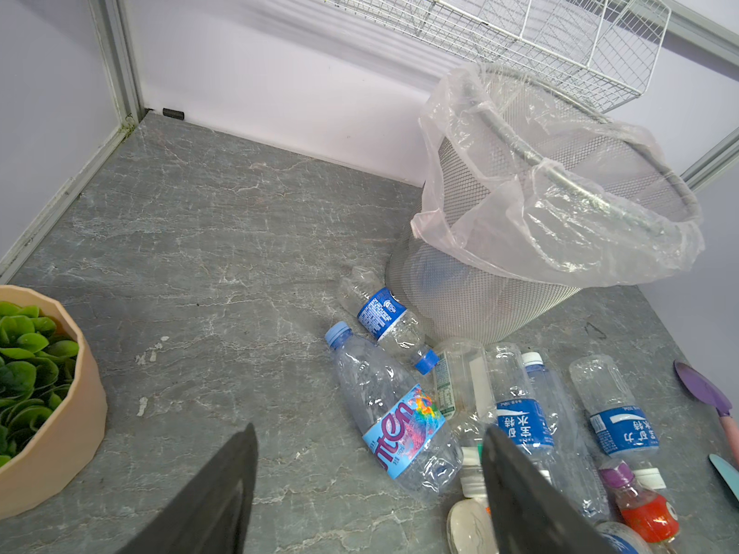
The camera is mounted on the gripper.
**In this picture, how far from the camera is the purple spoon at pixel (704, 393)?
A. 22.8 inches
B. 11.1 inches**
A.

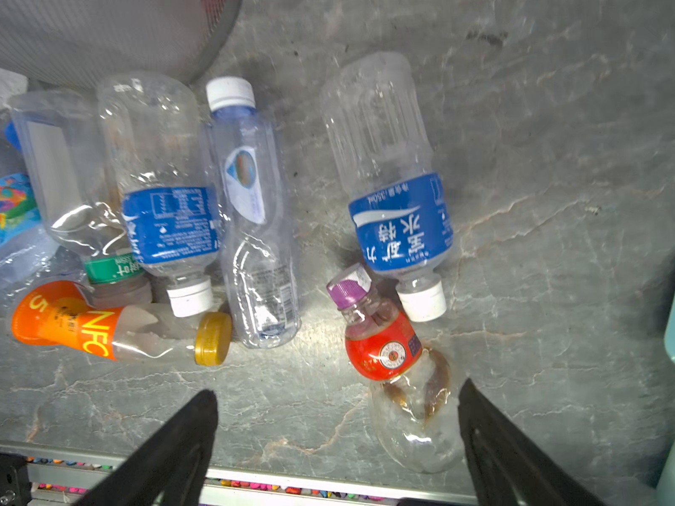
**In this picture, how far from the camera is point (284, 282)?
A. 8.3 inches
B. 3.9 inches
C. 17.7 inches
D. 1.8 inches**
A.

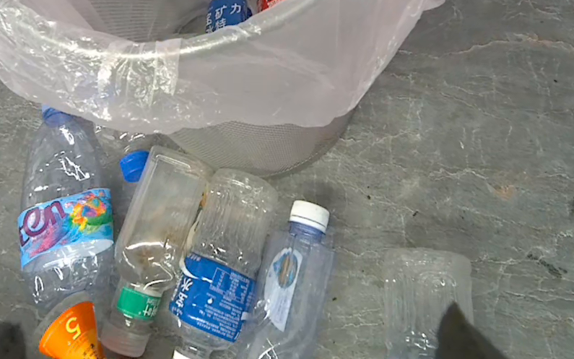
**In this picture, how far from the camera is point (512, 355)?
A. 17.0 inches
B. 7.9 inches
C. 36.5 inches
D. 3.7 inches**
A.

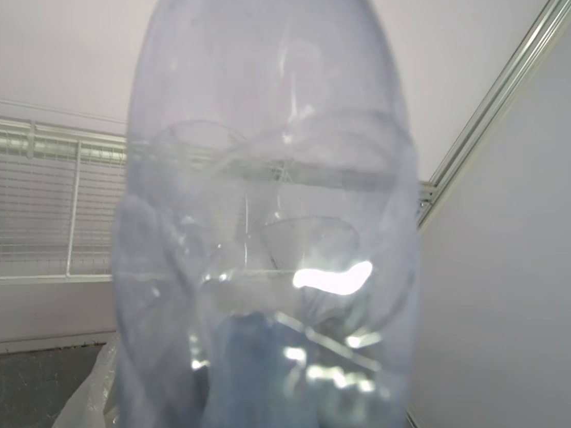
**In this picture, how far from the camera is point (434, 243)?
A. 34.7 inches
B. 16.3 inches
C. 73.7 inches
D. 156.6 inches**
A.

